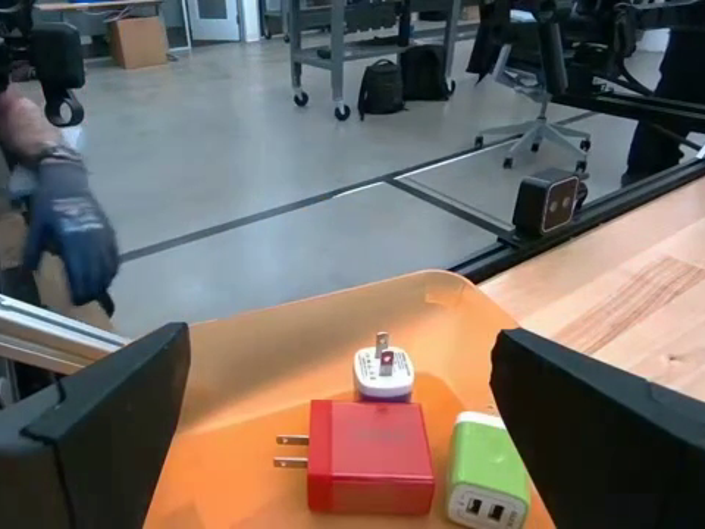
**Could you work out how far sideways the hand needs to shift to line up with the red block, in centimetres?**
Right: 2.0 cm.

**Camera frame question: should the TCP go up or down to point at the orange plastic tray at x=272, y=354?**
Down.

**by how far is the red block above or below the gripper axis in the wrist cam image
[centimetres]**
Down: 10.0 cm.

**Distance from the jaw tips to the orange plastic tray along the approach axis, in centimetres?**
12.6 cm.

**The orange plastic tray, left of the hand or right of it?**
Left.

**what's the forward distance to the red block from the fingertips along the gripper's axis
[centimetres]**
6.3 cm.

